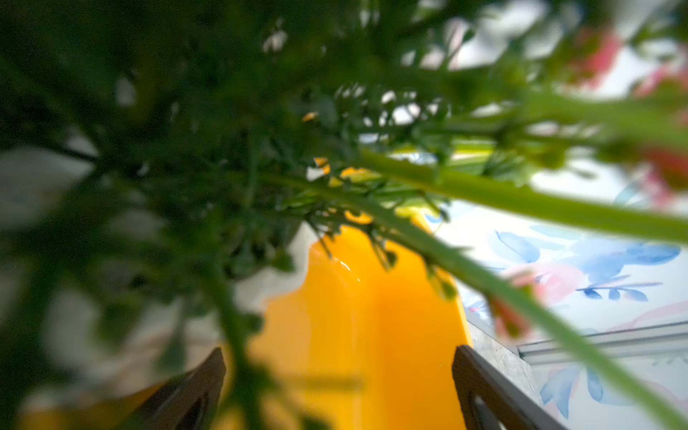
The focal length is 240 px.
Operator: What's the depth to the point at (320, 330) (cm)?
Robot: It's about 15.0cm away.
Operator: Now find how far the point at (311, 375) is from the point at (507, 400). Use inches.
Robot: 3.8in or so.
